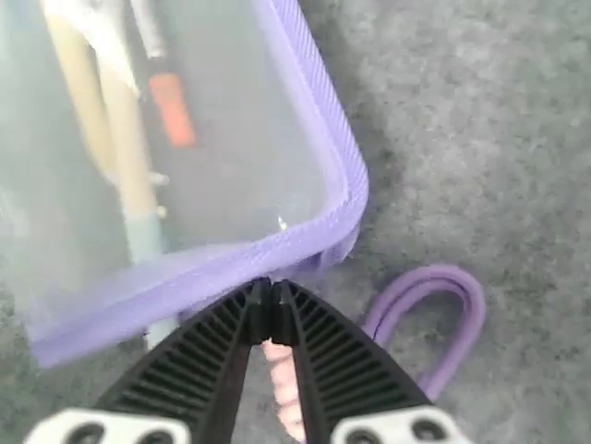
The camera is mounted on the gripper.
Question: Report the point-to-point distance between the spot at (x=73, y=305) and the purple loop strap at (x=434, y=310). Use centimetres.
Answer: 13.7 cm.

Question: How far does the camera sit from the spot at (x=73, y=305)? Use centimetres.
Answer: 16.2 cm.

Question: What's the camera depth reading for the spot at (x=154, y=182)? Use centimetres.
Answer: 15.8 cm.

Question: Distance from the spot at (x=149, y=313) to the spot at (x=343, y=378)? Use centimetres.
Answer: 8.4 cm.

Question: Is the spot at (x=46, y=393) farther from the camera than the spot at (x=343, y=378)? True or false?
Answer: True.

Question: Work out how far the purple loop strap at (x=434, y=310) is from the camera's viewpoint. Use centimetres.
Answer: 15.3 cm.

